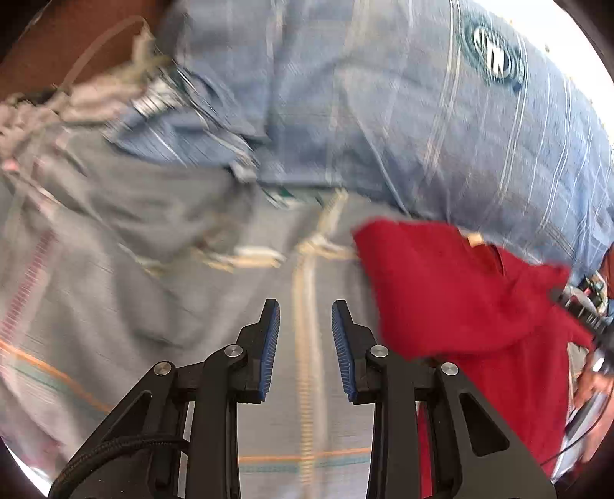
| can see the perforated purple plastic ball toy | No |
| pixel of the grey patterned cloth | column 172, row 307 |
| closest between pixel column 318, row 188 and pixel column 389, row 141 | pixel column 389, row 141 |
